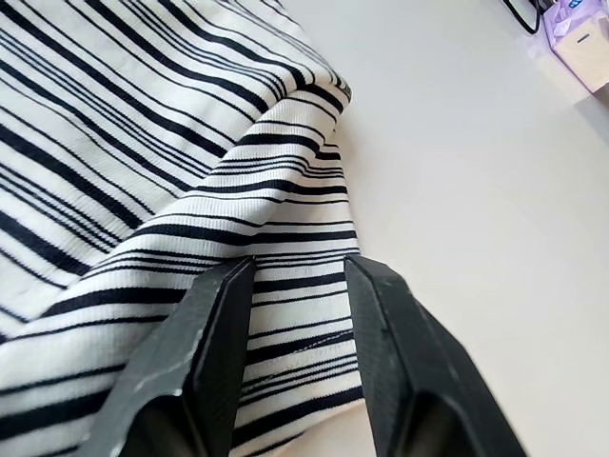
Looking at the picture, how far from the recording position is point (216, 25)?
0.117m

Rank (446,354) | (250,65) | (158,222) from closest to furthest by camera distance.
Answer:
(446,354) → (158,222) → (250,65)

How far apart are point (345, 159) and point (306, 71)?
3.8 cm

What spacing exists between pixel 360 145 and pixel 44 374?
13.5 centimetres

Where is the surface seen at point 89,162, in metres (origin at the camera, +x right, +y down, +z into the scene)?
(-0.064, -0.025, 0.087)

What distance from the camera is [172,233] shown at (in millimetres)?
79

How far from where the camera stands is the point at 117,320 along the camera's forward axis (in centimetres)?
6.8

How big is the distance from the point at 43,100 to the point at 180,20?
0.061 metres

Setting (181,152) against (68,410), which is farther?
(181,152)

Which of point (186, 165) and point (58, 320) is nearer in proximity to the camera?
point (58, 320)

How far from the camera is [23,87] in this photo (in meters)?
0.085

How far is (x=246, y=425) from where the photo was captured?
83 millimetres

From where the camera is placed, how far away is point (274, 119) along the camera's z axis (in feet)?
0.353

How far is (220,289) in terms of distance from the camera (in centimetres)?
7.2

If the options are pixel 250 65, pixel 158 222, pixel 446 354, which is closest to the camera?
pixel 446 354

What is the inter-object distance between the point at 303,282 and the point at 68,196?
7.5cm

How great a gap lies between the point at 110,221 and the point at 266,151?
0.176ft

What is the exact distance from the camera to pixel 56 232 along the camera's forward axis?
7.7cm

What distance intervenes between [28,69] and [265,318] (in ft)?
0.355

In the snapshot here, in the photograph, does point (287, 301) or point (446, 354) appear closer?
point (446, 354)

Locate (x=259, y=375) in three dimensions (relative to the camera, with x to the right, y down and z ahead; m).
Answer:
(-0.013, 0.040, 0.089)

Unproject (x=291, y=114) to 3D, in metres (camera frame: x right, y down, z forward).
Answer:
(-0.004, -0.050, 0.109)

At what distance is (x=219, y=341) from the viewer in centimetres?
6.4
